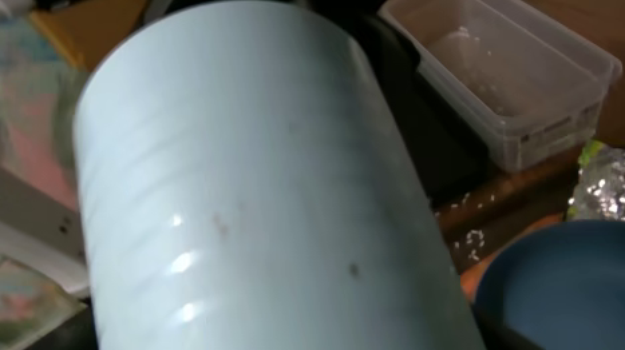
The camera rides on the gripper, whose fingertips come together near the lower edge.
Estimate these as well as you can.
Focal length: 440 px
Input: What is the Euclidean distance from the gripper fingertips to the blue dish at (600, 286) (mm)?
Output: ~423 millimetres
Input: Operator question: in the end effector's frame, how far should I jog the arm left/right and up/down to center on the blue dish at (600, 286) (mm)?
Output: right by 288 millimetres and down by 181 millimetres
